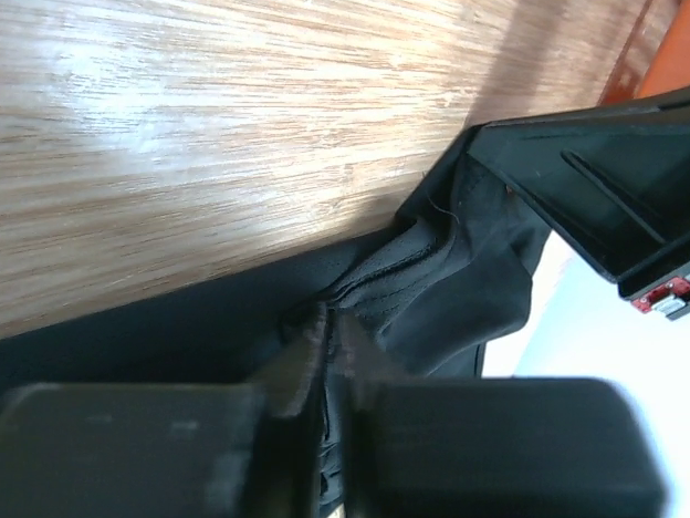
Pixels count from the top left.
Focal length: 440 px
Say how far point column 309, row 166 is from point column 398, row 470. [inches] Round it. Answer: 4 in
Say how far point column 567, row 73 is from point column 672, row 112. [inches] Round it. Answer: 4 in
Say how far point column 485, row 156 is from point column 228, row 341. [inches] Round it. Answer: 5 in
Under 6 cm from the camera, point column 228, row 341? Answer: No
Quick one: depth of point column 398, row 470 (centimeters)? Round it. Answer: 3 cm
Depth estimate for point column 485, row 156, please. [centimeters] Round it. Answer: 18 cm
